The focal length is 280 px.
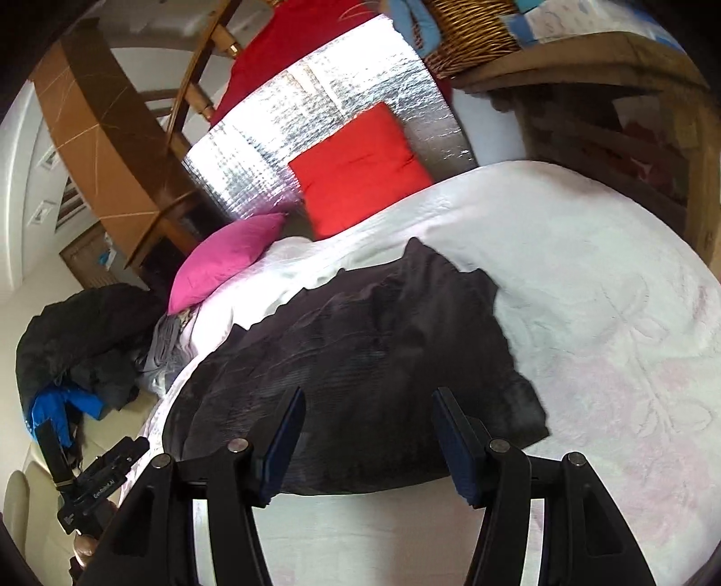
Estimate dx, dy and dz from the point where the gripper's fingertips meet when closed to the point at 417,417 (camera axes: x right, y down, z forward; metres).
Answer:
(0.034, 0.031, 0.044)

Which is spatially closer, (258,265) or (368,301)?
(368,301)

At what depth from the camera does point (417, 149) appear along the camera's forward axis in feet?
2.683

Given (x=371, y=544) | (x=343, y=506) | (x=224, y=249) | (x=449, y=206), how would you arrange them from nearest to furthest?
(x=371, y=544) → (x=343, y=506) → (x=449, y=206) → (x=224, y=249)

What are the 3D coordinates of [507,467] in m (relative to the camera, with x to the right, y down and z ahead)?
(0.042, 0.044, 0.064)

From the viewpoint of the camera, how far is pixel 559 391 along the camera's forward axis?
0.556ft

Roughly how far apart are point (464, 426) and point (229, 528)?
8.0cm

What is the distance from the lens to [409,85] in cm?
65.9

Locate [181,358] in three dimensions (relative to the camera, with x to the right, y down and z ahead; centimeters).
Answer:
(-58.7, 13.6, 74.0)

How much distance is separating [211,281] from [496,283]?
70.2cm

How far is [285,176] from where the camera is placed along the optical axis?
0.924 meters

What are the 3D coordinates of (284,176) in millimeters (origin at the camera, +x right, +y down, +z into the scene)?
(-303, -529, 925)

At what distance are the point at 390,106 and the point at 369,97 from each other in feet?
0.255

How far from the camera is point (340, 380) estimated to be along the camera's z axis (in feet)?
0.735

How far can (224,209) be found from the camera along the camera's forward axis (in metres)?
1.004

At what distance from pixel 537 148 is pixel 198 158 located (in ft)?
4.228

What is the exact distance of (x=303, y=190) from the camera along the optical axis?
33.81 inches

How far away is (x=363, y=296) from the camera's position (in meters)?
0.296

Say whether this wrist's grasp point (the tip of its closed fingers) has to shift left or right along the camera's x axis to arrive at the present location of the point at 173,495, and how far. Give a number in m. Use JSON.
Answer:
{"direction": "left", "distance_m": 0.055}

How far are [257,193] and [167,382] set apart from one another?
774mm

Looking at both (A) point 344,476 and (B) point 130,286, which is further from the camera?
(B) point 130,286

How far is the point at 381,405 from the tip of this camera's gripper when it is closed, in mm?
70

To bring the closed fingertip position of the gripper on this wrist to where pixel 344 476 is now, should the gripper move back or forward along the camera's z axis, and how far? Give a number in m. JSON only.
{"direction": "forward", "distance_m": 0.037}

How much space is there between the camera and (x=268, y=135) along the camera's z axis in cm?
80.8

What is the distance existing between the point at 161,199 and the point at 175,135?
33.0 cm

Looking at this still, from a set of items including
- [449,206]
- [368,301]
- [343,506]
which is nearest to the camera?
[343,506]

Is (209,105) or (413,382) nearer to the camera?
(413,382)
